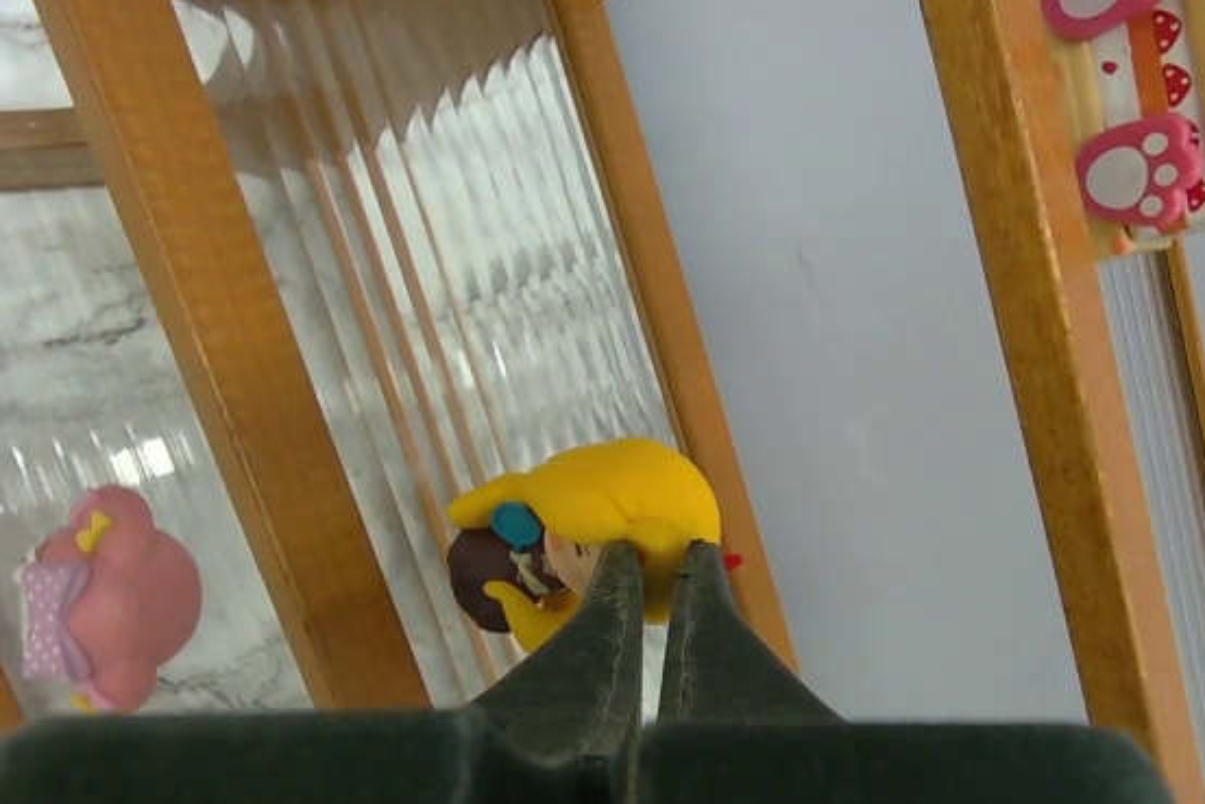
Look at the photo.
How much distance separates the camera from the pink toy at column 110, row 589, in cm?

20.9 cm

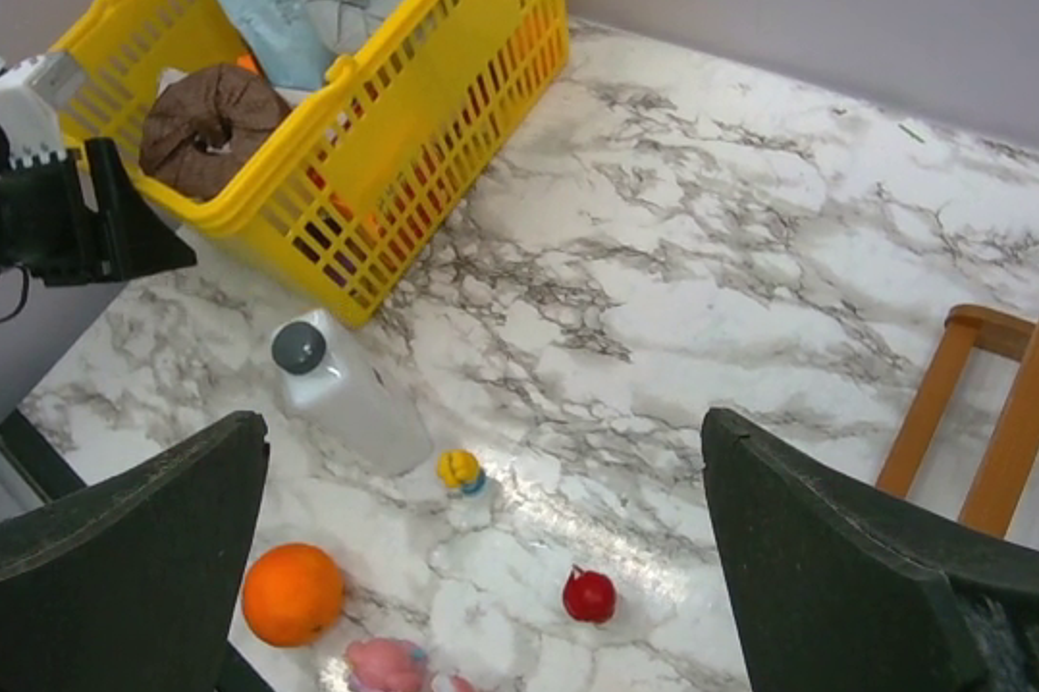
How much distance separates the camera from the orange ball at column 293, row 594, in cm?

54.9 cm

